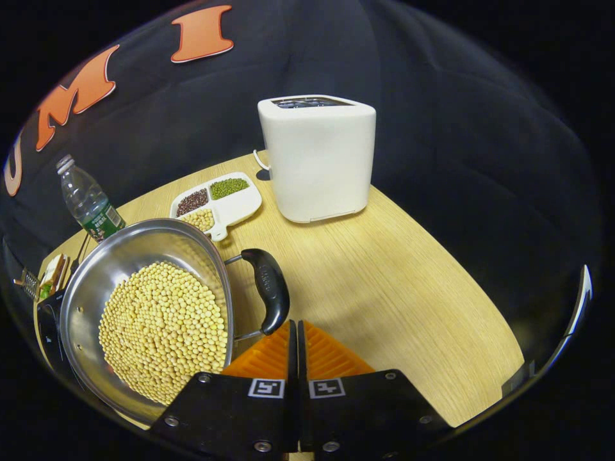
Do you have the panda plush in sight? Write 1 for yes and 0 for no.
0
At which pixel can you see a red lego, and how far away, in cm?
I don't see the red lego anywhere in the frame.
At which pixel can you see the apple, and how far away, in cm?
I don't see any apple in this image.
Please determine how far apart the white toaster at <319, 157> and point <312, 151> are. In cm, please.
~0.9 cm.
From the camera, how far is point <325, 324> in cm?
~16.1 cm.
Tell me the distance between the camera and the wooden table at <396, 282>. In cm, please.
~18.6 cm.
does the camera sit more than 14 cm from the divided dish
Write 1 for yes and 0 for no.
1
